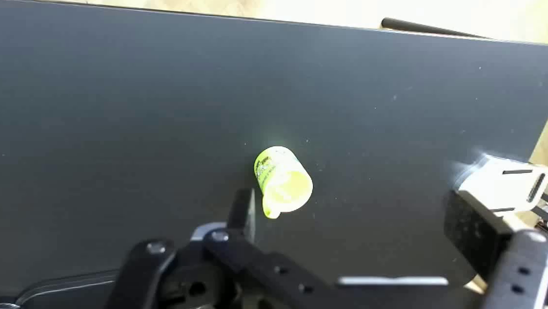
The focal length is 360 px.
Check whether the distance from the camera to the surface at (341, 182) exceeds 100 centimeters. Nope.
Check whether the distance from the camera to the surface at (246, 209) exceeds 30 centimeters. Nope.
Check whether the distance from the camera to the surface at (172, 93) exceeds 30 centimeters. Yep.
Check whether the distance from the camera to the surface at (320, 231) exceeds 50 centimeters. Yep.
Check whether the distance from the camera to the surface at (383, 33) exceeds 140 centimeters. Nope.
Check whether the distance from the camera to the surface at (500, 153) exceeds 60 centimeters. Yep.
